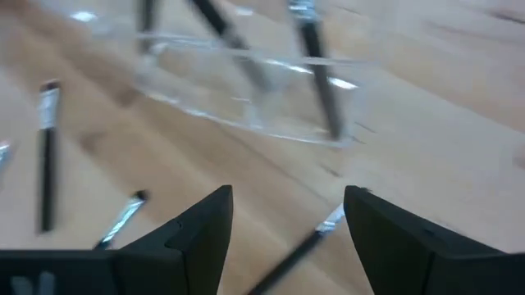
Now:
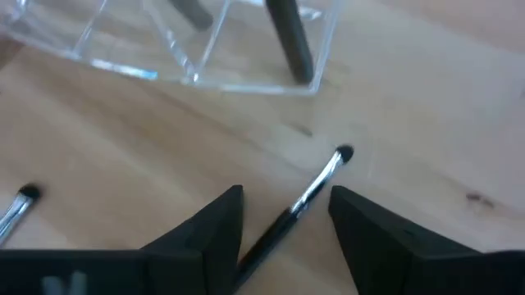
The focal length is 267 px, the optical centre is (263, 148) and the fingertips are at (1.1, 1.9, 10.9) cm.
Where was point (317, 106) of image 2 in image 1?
[347, 156]
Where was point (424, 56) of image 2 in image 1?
[438, 122]
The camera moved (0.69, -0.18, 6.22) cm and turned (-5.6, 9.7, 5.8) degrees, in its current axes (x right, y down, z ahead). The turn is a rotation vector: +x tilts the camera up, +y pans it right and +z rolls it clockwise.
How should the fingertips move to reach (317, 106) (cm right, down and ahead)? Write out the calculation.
In image 1: (347, 156)
Lens distortion: too large to triangulate
Depth ~ 11.2 cm
Right of the camera = (x - centre x) * depth / focal length = (317 - 263) * 11.2 / 267 = 2.3 cm
Down from the camera = (y - centre y) * depth / focal length = (106 - 148) * 11.2 / 267 = -1.8 cm
From the fingertips = (right, down, depth) - fingertips = (2.3, -1.8, 11.2) - (1.1, 1.9, 10.9) = (1.2, -3.7, 0.3) cm
Between the fingers? no
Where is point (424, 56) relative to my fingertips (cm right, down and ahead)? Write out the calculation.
In image 1: (438, 122)
Lens distortion: small
Without the rotation = (438, 122) rotated by (5.6, -9.7, -5.8) degrees = (377, 85)
Parallax in x = 377 - 424 = -47 px
Pixels from centre = 377 - 263 = 114 px
Depth = (focal length * move right - pixels from centre * move ahead) / parallax = (267 * 0.69 - 114 * 6.22) / (-47) = (184.23 - 709.08) / (-47) = -524.85 / (-47) = 11.2 cm
Right of the camera ~ 6.9 cm
Down from the camera ~ -3.9 cm
From the fingertips = (right, down, depth) - fingertips = (6.9, -3.9, 11.2) - (1.1, 1.9, 10.9) = (5.8, -5.8, 0.3) cm
Between the fingers? no
